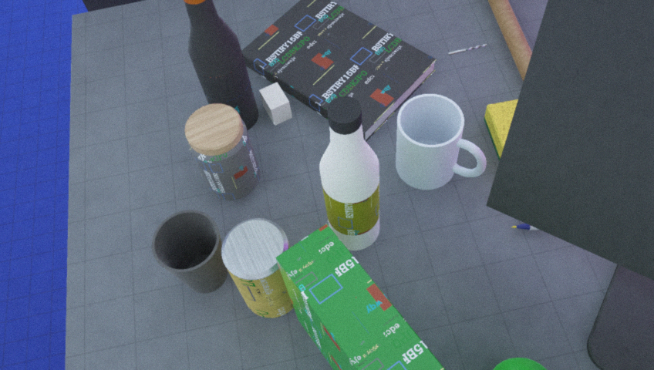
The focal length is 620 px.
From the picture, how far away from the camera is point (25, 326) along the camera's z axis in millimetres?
1421

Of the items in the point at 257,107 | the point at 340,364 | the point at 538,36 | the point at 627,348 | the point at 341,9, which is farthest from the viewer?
the point at 341,9

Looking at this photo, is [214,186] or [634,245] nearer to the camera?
[634,245]

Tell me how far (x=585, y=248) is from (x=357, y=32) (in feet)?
1.42

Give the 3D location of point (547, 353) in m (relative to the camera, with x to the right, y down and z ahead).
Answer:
(0.232, 0.177, 0.646)

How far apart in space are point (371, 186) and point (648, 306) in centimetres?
32.5

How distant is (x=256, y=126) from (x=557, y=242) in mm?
405

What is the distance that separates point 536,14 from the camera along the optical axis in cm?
88.9

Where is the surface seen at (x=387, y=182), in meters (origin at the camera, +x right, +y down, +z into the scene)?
(0.075, -0.003, 0.766)

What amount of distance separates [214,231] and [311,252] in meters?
0.17

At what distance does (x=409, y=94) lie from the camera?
0.83m

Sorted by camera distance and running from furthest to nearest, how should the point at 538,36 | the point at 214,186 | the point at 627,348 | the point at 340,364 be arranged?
the point at 214,186, the point at 627,348, the point at 340,364, the point at 538,36

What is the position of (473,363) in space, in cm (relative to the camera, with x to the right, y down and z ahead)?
(15.3, 18.7, 64.6)

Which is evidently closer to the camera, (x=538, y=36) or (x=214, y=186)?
(x=538, y=36)

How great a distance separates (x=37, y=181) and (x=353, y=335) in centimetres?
138.2

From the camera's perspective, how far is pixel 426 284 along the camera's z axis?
27.33 inches

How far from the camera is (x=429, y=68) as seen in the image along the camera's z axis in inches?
32.96

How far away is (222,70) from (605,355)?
517mm

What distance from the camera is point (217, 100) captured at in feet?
2.50

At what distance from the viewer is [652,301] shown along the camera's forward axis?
65.5 centimetres

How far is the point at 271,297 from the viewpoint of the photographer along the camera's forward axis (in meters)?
0.63

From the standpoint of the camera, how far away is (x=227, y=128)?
0.68 meters

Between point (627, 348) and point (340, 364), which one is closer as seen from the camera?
point (340, 364)
